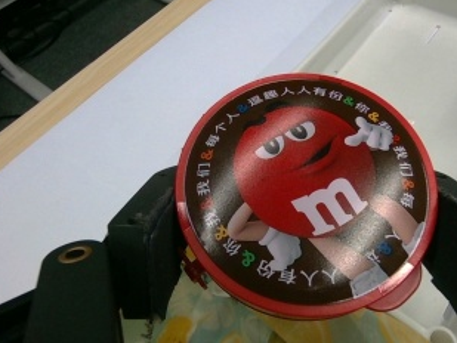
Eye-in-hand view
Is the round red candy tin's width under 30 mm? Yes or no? No
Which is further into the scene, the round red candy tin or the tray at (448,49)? The tray
